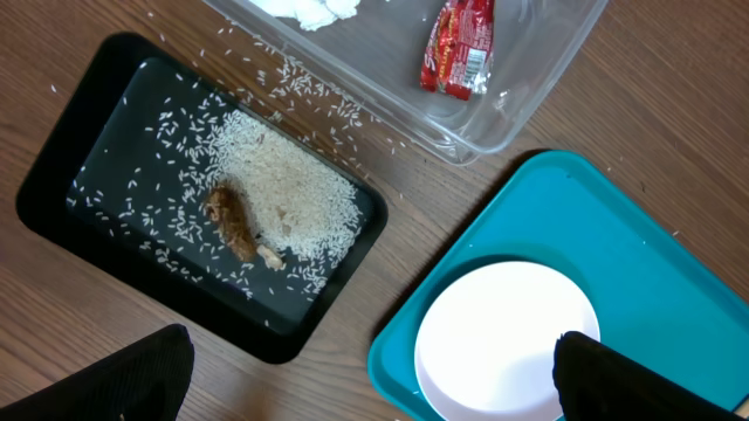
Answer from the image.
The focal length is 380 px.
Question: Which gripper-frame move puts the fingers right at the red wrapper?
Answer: right 7.0 centimeters, up 5.6 centimeters, forward 27.9 centimeters

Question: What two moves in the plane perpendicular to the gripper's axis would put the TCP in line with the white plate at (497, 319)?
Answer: right 12.3 centimeters, down 19.7 centimeters

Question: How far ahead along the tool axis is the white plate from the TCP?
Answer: approximately 22.9 centimeters

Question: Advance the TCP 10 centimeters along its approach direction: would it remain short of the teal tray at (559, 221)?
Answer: yes

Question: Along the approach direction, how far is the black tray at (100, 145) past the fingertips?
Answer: approximately 26.0 centimeters

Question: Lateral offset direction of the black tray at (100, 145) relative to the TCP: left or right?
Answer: left

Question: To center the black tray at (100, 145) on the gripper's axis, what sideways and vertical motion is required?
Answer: left 25.0 centimeters, down 2.3 centimeters

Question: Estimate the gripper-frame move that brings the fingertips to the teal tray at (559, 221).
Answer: right 18.3 centimeters, down 10.3 centimeters, forward 26.5 centimeters

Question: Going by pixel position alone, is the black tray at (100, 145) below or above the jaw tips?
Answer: above

